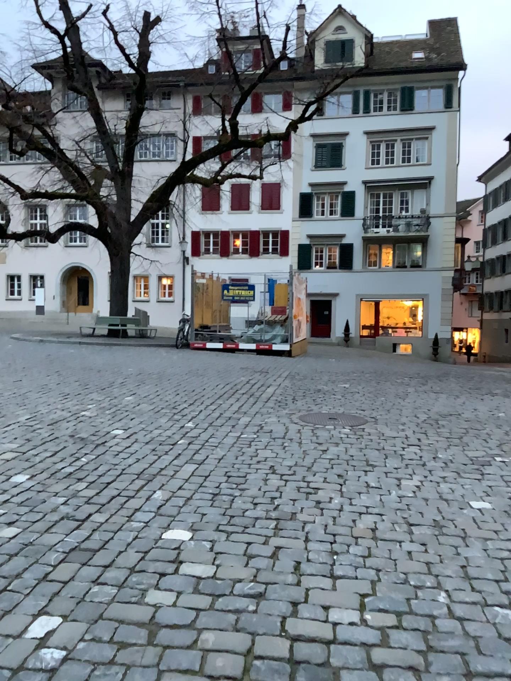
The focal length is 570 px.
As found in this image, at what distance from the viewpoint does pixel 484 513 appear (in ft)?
12.1

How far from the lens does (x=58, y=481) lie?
4.05 m

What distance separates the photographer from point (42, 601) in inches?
98.9

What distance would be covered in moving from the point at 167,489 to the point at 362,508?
1.34 m

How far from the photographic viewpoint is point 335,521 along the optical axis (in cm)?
349

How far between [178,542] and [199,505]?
58 centimetres

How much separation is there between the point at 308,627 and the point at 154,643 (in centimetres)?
63

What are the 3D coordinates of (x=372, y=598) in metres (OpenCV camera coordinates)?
(0.54, 1.22, 2.60)

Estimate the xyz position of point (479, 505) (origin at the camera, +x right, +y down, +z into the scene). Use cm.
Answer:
(151, 116, 381)

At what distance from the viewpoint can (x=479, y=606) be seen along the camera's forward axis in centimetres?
256

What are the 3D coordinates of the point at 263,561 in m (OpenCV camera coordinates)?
(0.05, 1.18, 2.92)

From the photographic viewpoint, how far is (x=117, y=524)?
3.36 metres

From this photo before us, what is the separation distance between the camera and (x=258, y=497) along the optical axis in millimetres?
3879

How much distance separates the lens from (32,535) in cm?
318

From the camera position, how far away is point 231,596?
2.57 m
